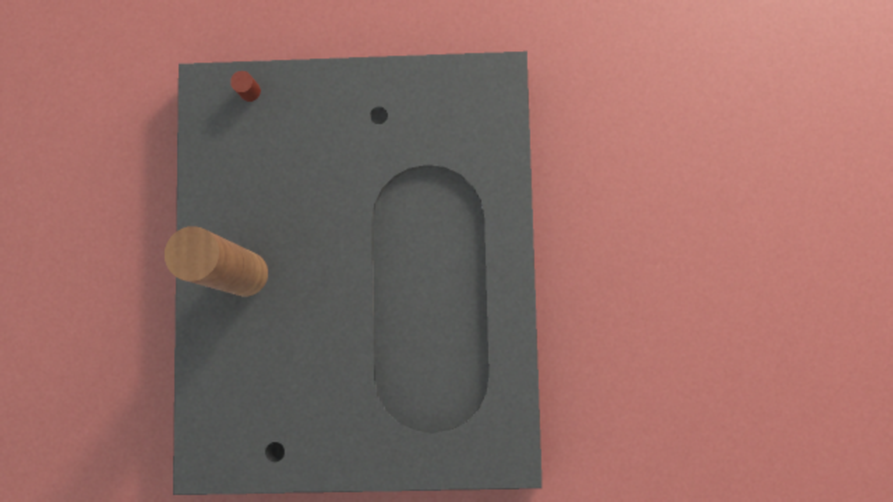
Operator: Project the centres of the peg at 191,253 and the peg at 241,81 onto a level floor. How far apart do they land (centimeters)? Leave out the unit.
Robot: 6.9
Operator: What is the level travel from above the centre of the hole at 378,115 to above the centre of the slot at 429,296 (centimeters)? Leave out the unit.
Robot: 7.0
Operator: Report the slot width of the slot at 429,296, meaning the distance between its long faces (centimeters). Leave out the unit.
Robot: 4.1
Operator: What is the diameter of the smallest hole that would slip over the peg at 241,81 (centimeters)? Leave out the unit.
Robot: 0.8
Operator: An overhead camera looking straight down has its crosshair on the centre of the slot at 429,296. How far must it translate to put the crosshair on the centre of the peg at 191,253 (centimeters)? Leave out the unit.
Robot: 6.8
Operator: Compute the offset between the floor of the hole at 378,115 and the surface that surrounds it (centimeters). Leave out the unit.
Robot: 0.4
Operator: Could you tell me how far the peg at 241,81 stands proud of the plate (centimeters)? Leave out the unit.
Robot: 1.2
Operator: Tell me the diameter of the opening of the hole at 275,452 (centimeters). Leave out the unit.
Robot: 0.7
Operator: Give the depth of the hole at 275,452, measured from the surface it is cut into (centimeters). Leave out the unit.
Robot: 1.0
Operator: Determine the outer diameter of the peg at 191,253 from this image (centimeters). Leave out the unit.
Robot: 1.6
